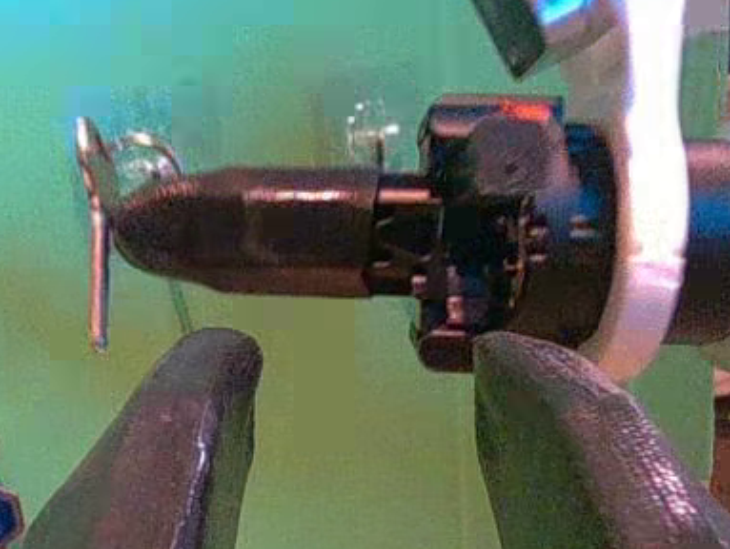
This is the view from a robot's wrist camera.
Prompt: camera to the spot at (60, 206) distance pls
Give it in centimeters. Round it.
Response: About 24 cm.

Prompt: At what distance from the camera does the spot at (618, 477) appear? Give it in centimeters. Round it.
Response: It's roughly 7 cm from the lens.

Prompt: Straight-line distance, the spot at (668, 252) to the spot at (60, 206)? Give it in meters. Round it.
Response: My estimate is 0.18 m.

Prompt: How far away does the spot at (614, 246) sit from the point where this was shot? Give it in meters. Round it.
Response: Close to 0.16 m.

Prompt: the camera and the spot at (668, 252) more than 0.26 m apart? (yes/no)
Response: No.

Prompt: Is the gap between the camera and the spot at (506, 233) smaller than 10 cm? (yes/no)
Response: No.

